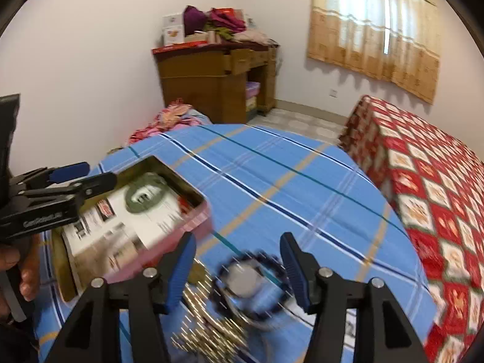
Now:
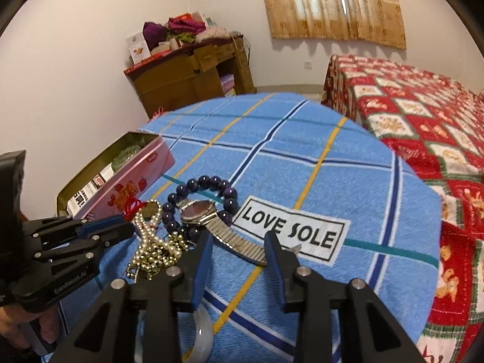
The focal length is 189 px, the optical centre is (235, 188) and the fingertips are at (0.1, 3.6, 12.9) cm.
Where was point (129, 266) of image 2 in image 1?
[178, 338]
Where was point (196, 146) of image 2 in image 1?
[245, 197]
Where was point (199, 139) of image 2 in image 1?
[247, 186]
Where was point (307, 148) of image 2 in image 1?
[358, 240]
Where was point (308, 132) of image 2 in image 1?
[362, 220]
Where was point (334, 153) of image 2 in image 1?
[380, 254]
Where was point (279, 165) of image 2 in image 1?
[335, 256]
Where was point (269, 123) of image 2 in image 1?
[323, 193]
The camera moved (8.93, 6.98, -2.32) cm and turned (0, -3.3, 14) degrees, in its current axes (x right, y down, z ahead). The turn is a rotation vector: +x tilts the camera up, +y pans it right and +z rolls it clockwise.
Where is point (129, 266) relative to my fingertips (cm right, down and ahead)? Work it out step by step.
Same point in image 1: (178, 338)
Lens distortion: too large to triangulate
Depth by eye ≈ 14.8 cm
Right of the camera ≈ -10.1 cm
Down from the camera ≈ 7.5 cm
Offset = (right, down, depth) - fingertips = (-10.1, 7.5, 14.8) - (0.1, 3.6, 12.9) = (-10.2, 3.9, 1.9) cm
Between the fingers? no
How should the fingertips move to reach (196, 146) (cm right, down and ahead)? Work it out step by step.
Same point in image 1: (245, 197)
Lens distortion: small
With the camera's turn undone = (245, 197) rotated by (0, 3.3, -14) degrees = (258, 193)
Parallax in x = 258 - 196 = 62 px
Pixels from centre = 258 - 235 = 23 px
Depth = (focal length · move right - pixels from centre · move ahead) / parallax = (189 · 8.93 - 23 · (-2.32)) / 62 = (1687.77 - (-53.36)) / 62 = 1741.13 / 62 = 28.1 cm
Right of the camera = (x - centre x) · depth / focal length = (196 - 235) · 28.1 / 189 = -5.8 cm
Down from the camera = (y - centre y) · depth / focal length = (146 - 188) · 28.1 / 189 = -6.2 cm
Offset = (right, down, depth) - fingertips = (-5.8, -6.2, 28.1) - (0.1, 3.6, 12.9) = (-5.9, -9.8, 15.2) cm
Between the fingers? no
